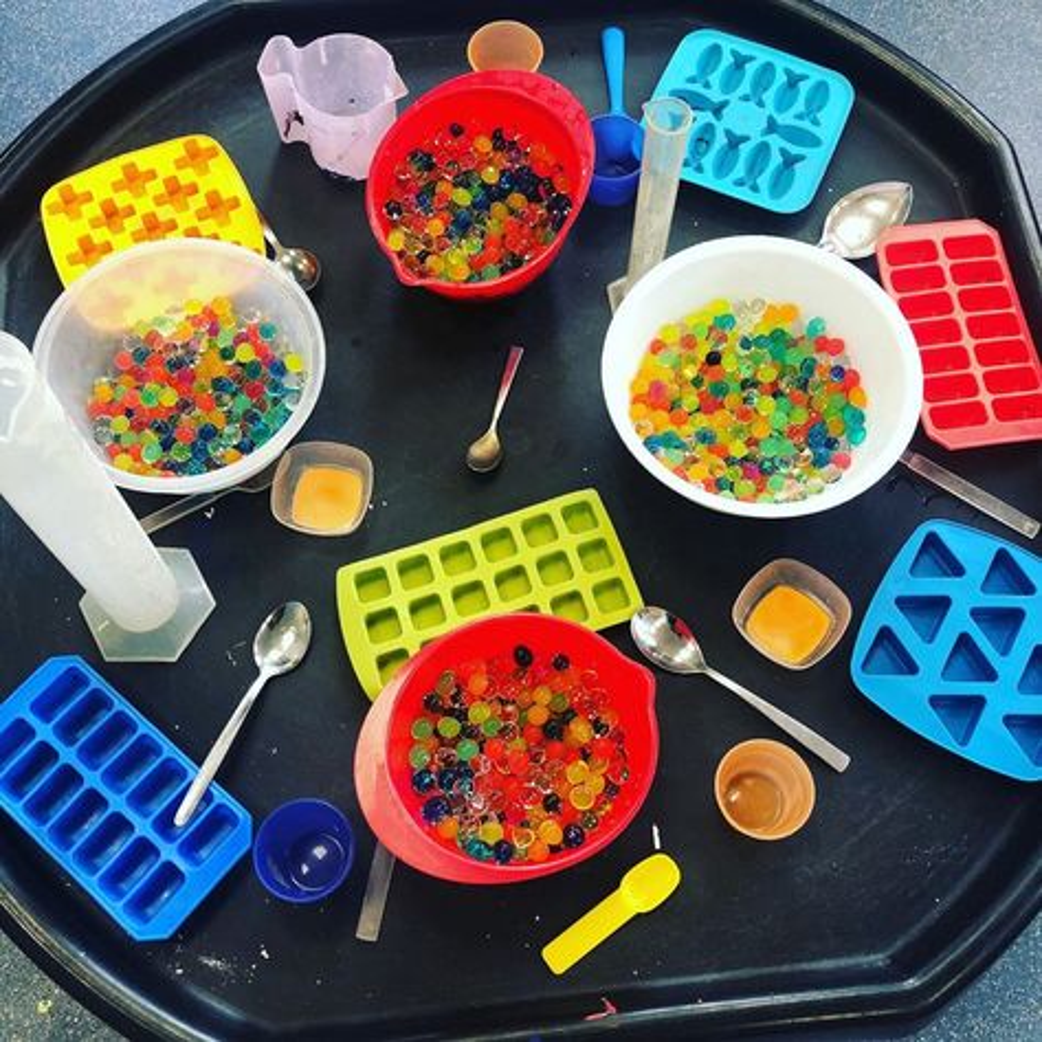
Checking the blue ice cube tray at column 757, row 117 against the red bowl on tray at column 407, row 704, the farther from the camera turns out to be the blue ice cube tray.
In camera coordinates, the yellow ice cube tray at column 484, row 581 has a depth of 5ft.
